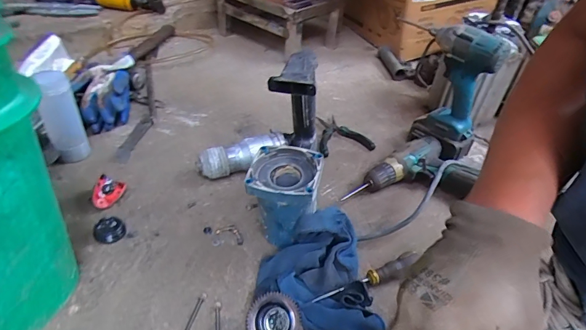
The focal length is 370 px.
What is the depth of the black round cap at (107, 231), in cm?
55.1
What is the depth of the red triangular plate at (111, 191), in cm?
59.7
